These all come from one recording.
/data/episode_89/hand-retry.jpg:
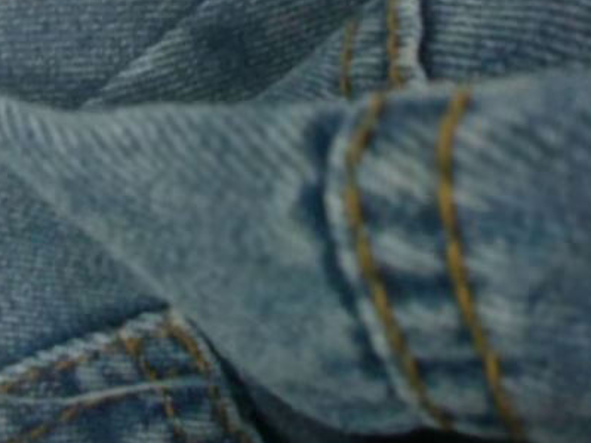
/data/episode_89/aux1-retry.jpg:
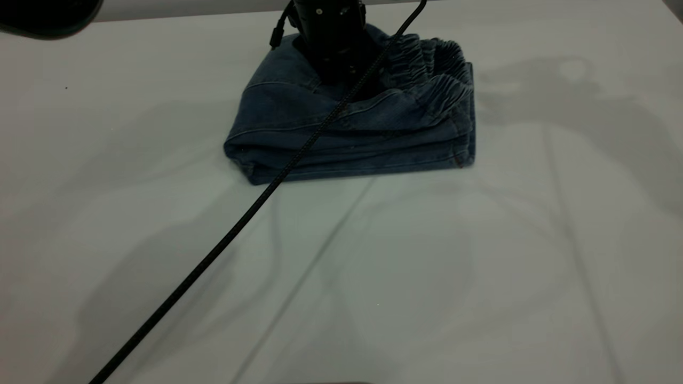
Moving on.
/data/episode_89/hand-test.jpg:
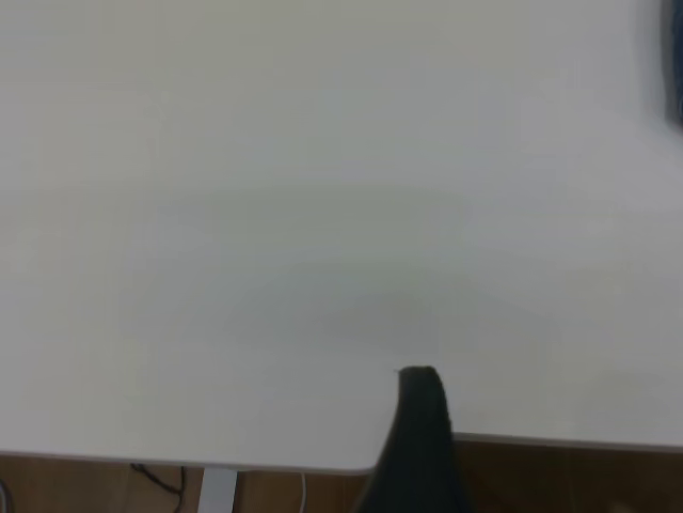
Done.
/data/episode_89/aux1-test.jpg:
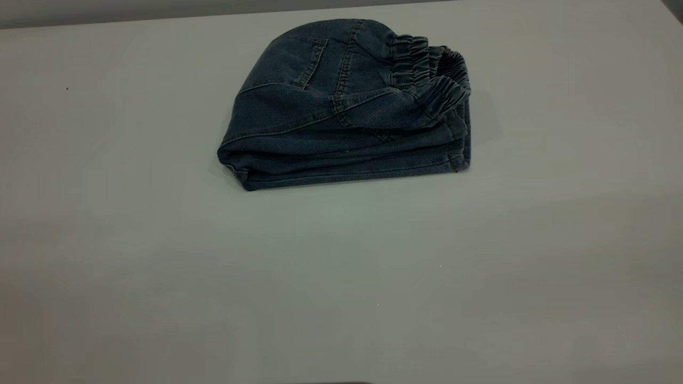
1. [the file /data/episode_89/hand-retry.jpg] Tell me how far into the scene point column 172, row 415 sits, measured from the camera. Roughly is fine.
10 cm
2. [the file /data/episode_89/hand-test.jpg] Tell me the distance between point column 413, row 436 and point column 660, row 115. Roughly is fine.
44 cm
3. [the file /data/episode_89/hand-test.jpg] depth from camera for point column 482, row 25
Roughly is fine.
50 cm
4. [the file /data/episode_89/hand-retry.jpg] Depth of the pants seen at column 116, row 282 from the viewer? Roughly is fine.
10 cm
